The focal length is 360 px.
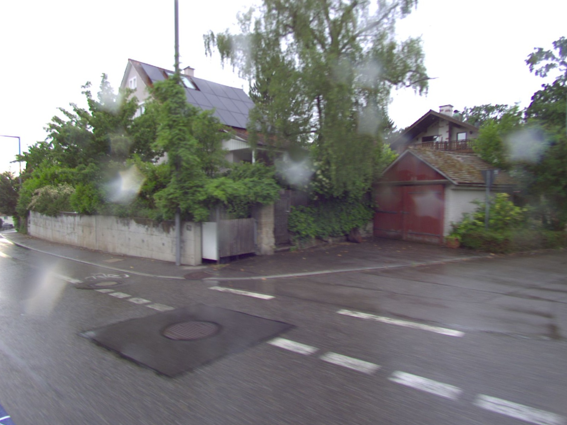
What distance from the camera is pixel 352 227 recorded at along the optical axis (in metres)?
14.0

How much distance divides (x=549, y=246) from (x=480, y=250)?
336 centimetres

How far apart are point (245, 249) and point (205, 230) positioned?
1.27 metres

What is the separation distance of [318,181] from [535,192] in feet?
34.3

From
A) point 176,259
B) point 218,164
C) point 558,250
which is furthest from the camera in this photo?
point 558,250

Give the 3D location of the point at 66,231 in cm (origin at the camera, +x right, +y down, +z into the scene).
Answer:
(-1055, 90, 1650)

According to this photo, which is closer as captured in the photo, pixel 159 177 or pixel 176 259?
pixel 176 259

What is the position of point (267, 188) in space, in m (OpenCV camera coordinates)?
(-0.47, -0.68, 10.16)

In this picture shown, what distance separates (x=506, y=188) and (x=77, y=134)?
17.3m

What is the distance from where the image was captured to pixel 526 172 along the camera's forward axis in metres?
17.6

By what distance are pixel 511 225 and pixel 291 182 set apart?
8073 millimetres

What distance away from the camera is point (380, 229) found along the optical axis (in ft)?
52.3

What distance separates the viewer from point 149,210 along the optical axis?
1181cm

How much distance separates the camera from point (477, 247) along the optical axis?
504 inches

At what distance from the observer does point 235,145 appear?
19.4 meters

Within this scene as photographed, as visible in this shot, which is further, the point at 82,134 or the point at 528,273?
the point at 82,134

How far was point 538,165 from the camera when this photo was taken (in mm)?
14343

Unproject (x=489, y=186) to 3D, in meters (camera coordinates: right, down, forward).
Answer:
(7.15, -0.88, 13.03)

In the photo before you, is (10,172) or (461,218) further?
(10,172)

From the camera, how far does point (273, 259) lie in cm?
1021

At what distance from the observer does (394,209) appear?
50.5 feet

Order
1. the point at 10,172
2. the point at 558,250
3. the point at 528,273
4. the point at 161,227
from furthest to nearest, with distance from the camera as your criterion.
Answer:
the point at 10,172, the point at 558,250, the point at 161,227, the point at 528,273

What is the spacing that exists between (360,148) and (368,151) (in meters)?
1.01
